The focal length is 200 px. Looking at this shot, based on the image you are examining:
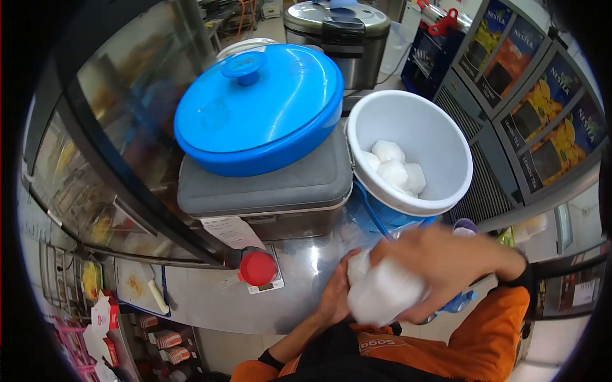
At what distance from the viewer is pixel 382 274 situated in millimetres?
160

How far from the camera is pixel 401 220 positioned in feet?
1.212

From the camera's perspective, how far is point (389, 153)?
46.6 centimetres

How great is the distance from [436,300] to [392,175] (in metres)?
0.334

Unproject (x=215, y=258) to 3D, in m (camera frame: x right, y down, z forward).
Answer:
(-0.218, 0.144, 0.364)

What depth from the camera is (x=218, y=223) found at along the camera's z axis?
24.7 centimetres

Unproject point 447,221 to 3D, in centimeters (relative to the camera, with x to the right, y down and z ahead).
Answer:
(45.9, 10.3, 57.1)

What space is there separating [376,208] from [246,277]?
0.361 meters

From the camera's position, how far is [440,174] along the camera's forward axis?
15.79 inches

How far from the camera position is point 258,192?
0.217m

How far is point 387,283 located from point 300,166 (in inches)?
6.22

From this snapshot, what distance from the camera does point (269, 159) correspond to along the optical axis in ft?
0.700

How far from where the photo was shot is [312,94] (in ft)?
0.702

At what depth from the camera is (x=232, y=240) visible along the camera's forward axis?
1.028 feet

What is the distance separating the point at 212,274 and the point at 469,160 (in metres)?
0.704

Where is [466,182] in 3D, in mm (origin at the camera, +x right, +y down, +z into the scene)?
(266, -17, 271)
